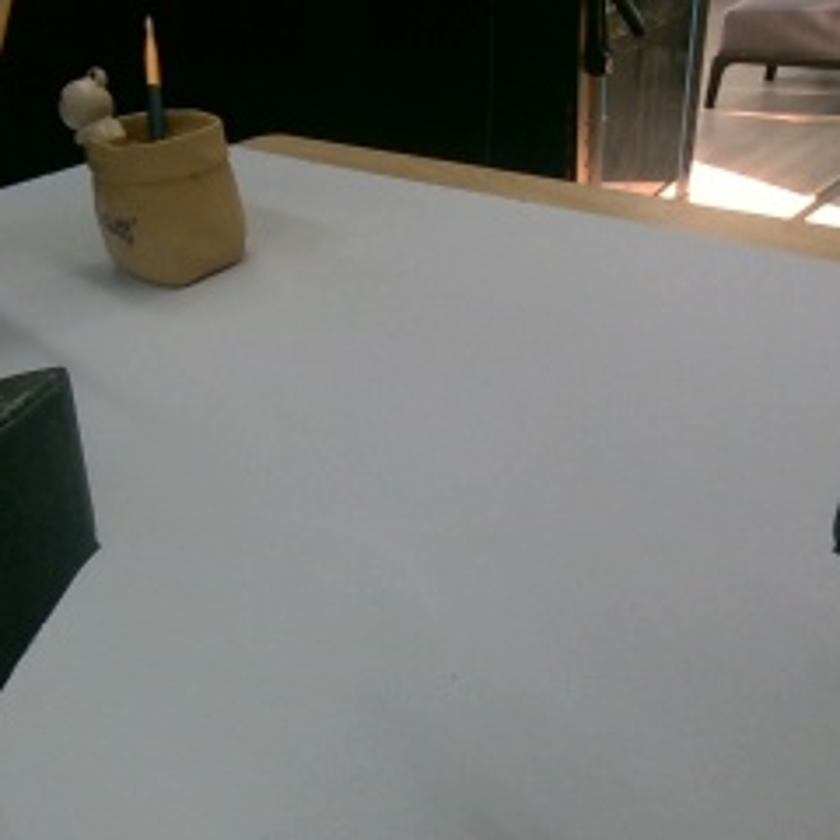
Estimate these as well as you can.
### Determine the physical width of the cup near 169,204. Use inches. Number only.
2.8

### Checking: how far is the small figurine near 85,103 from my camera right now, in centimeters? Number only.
38.6

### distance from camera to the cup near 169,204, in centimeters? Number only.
38.7

